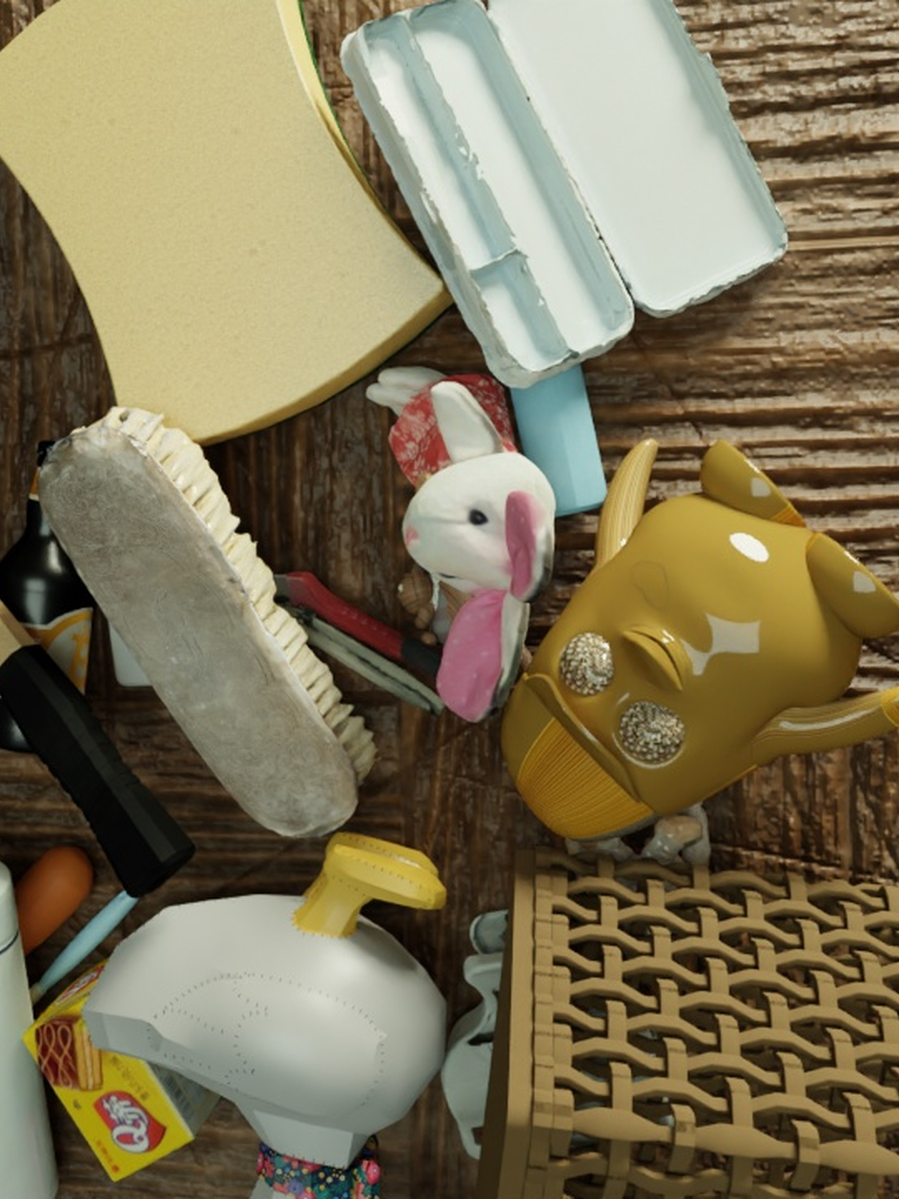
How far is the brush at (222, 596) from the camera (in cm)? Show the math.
Edge pixels: (89, 427), (334, 833)
True size across the view ≈ 26.2 cm
Apparent size = sqrt((334 - 89)^2 + (833 - 427)^2) = 474 px
Focal length ≈ 1530 px
Depth = focal length * true size / apparent size = 1530 * 26.2 / 474 = 84.6 cm
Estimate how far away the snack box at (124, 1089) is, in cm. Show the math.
Edge pixels: (58, 996), (182, 1147)
True size across the view ≈ 11.8 cm
Apparent size = sqrt((182 - 58)^2 + (1147 - 996)^2) = 195 px
Depth = focal length * true size / apparent size = 1530 * 11.8 / 195 = 92.6 cm
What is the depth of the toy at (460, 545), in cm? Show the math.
Edge pixels: (393, 368), (478, 722)
True size across the view ≈ 19.1 cm
Apparent size = sqrt((478 - 393)^2 + (722 - 368)^2) = 364 px
Depth = focal length * true size / apparent size = 1530 * 19.1 / 364 = 80.3 cm
